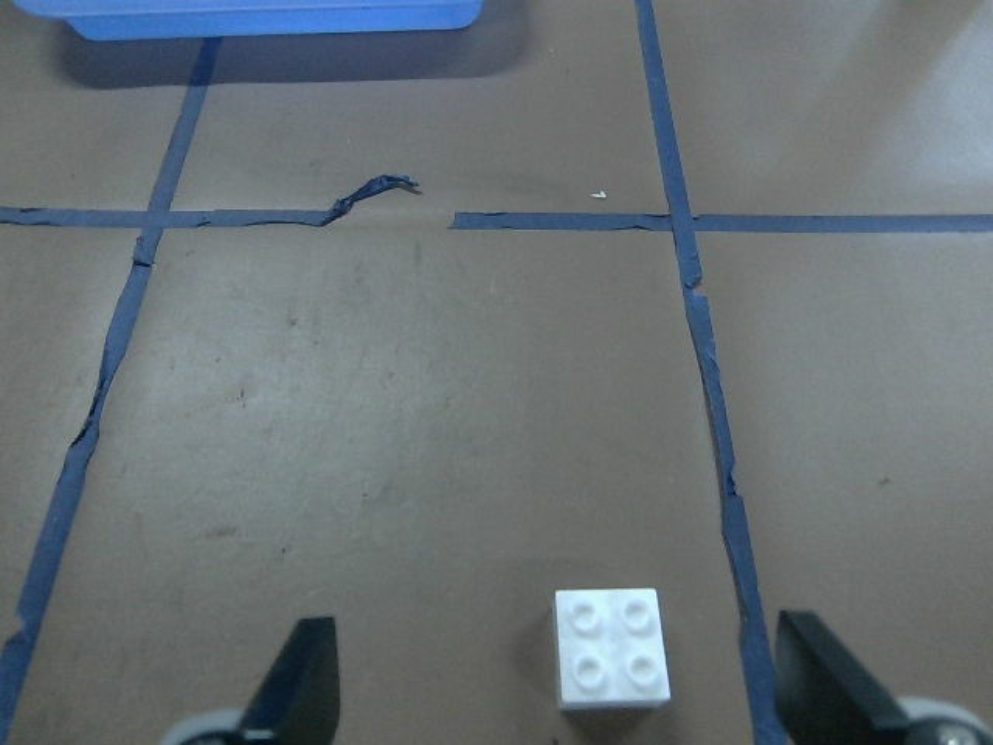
**Left or right of the gripper: the block?**
Right, that's it.

**In the direction the gripper is pointing, how far off is the block?**
55 mm more.

